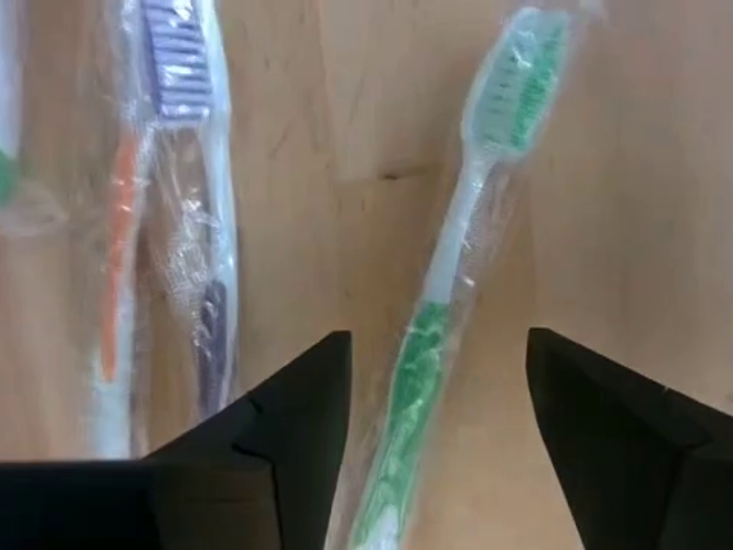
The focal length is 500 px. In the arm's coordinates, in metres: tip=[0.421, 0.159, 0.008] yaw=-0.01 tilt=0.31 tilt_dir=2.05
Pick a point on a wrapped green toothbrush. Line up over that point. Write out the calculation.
Wrapped green toothbrush: pixel (449, 291)
Where the gripper would land: (452, 342)
Error right in the image ≈ -0.001 m
Error up in the image ≈ 0.012 m
Image right, in the arm's axes = (cos(yaw), sin(yaw)) = (cos(-0.01), sin(-0.01)) = (1.000, -0.010)
Image up, in the arm's axes = (-sin(yaw), cos(yaw)) = (0.010, 1.000)
Move = error right × image right + error up × image up = -0.001 × (1.000, -0.010) + 0.012 × (0.010, 1.000) = (-0.001, 0.012) m
Goal = tip + move = (0.421, 0.159) + (-0.001, 0.012) = (0.420, 0.171) m
Distance to move = √((-0.001)² + 0.012²) = 0.012 m
Already lined up (within 0.02 m)? 0.012 < 0.02, so yes
